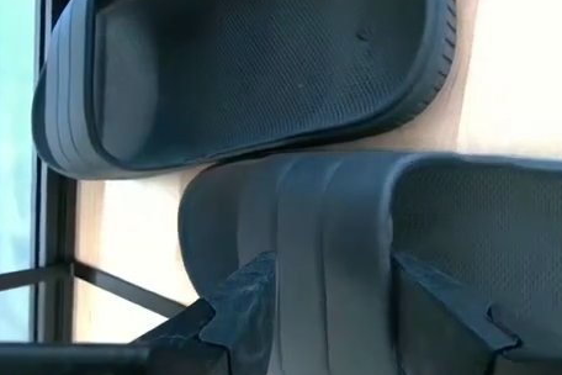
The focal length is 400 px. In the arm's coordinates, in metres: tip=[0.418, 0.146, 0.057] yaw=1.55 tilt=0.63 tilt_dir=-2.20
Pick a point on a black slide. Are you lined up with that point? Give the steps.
Black slide: pixel (208, 68)
Spot straight below the gripper: (335, 270)
Error right in the picture ≈ -0.083 m
Error up in the picture ≈ 0.080 m
Picture right, in the arm's axes = (cos(yaw), sin(yaw)) = (cos(1.55), sin(1.55)) = (0.021, 1.000)
Picture up, in the arm's axes = (-sin(yaw), cos(yaw)) = (-1.000, 0.021)
Move = error right × picture right + error up × picture up = -0.083 × (0.021, 1.000) + 0.080 × (-1.000, 0.021) = (-0.082, -0.081) m
New position = tip + move = (0.418, 0.146) + (-0.082, -0.081) = (0.336, 0.065) m
Length of the move = √((-0.082)² + (-0.081)²) = 0.115 m
Lined up (within 0.02 m)? 0.115 ≥ 0.02, so no
